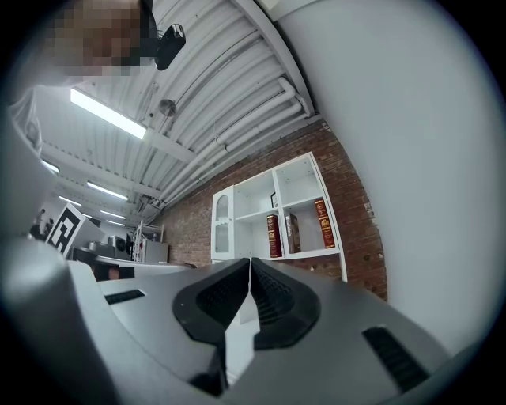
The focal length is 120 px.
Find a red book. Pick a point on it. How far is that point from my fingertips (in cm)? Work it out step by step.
Where the fingertips would meet: at (246, 257), depth ≈ 10.7 cm
Red book: at (272, 236), depth ≈ 73.6 cm
Ahead = object depth − fingertip depth = 73.6 − 10.7 = 62.9 cm
Right of the fingertips ≈ 12.3 cm
Down from the fingertips ≈ 17.0 cm
Straight-line distance = √(ahead² + right² + down²) = √(62.9² + 12.3² + 17.0²) = 66.3 cm
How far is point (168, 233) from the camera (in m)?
2.624
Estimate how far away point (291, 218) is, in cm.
71.4
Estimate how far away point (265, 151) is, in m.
1.433
